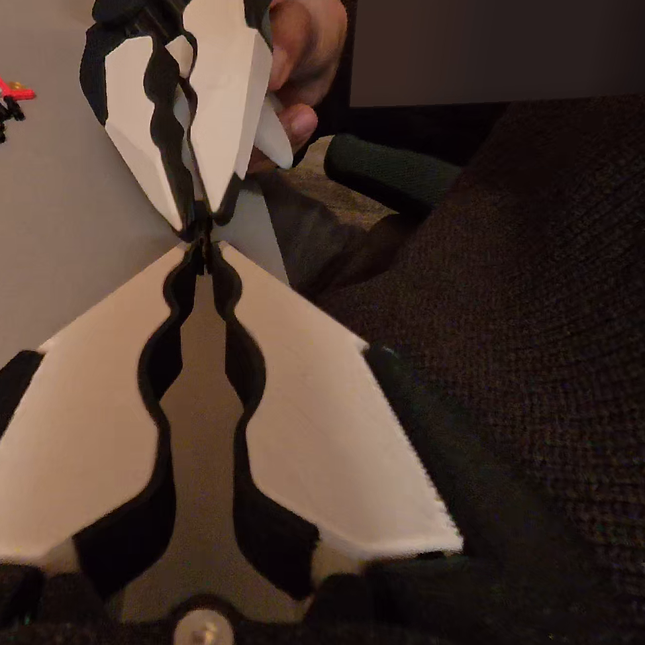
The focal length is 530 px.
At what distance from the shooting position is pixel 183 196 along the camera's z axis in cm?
15.6

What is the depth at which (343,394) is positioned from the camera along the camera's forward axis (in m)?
0.090

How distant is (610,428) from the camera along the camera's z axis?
0.173 meters

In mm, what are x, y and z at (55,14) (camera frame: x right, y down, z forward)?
(-170, -197, 303)

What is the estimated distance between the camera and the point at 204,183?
0.154 meters

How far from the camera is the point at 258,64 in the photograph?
16.7cm

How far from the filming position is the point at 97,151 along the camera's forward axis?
252 millimetres

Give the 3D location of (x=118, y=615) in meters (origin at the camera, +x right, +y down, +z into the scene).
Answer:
(-0.060, 0.084, 0.148)

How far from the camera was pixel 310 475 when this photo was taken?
0.075 m

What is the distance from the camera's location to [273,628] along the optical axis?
55mm

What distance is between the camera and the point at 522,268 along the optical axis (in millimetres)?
223

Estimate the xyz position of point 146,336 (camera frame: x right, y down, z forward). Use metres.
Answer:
(-0.033, 0.002, 0.094)
